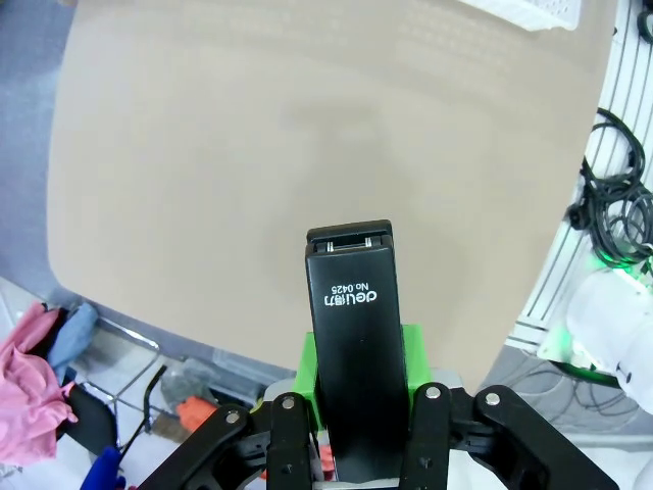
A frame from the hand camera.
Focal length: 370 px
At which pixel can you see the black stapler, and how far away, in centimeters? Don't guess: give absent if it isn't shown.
356,357, 11 cm
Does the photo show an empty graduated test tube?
No
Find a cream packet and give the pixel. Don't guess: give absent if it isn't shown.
absent
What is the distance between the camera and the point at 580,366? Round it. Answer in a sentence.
Along the camera's viewing axis, the point at 580,366 is 52 cm out.
